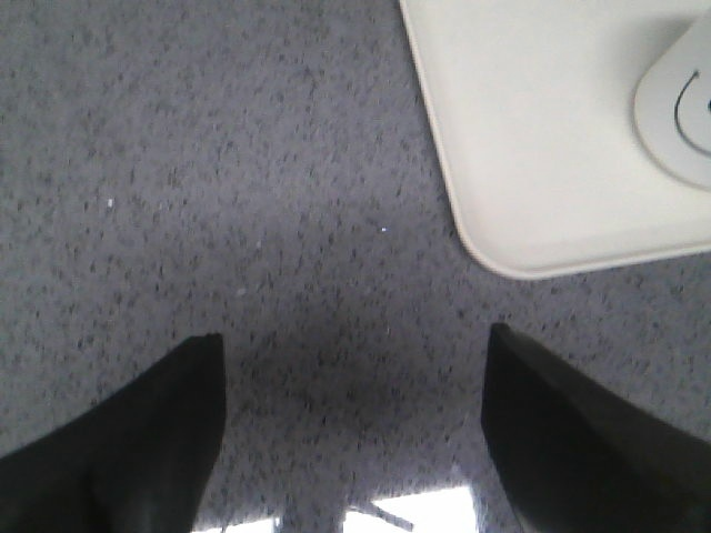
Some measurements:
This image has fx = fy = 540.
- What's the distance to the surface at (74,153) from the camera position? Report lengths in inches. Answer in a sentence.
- The surface at (74,153) appears at a camera distance of 10.9 inches.
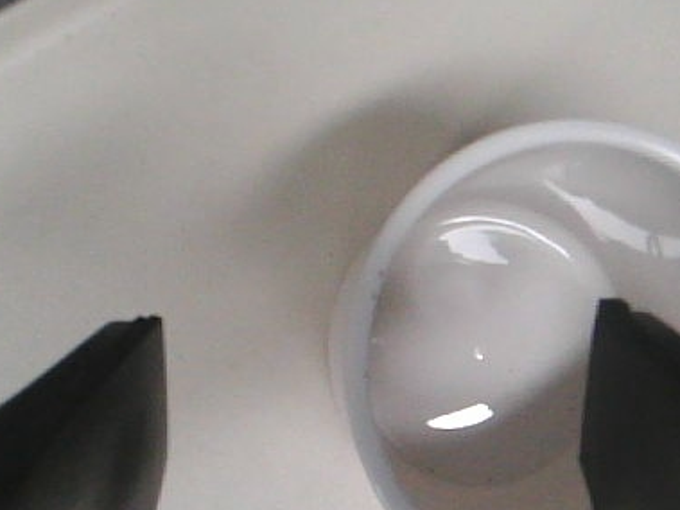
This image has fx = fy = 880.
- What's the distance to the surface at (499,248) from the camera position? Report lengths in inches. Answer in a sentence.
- The surface at (499,248) appears at a camera distance of 9.9 inches.
